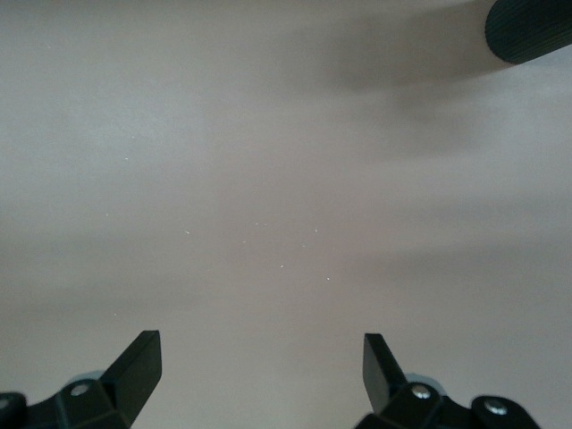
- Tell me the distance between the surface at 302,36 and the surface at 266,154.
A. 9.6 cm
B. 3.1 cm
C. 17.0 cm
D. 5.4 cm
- C
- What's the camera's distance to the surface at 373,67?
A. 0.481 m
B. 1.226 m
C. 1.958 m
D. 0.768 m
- A
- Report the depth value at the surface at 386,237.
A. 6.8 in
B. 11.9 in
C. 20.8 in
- C
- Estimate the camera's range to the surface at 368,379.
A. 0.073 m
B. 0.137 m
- B
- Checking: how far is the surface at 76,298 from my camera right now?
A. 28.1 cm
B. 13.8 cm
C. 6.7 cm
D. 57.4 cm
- D
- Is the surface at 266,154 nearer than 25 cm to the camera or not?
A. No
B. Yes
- A
